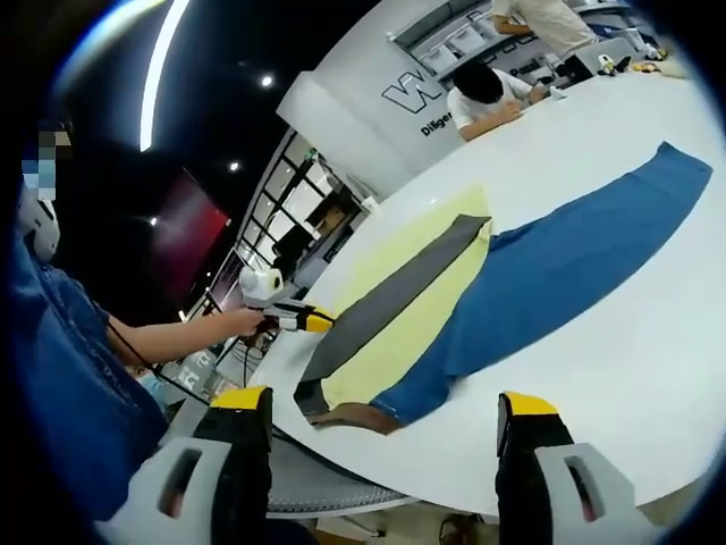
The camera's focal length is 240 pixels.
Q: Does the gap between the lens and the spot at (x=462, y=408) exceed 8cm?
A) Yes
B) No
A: A) Yes
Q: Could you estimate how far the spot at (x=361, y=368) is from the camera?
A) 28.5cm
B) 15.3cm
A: A) 28.5cm
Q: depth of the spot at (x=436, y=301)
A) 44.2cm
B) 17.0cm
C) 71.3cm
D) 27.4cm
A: D) 27.4cm
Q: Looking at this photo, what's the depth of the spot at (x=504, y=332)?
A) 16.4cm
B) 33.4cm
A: A) 16.4cm
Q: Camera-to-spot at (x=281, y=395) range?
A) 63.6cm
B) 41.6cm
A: B) 41.6cm
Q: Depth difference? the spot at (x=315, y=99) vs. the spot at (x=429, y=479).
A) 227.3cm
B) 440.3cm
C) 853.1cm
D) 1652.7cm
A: A) 227.3cm
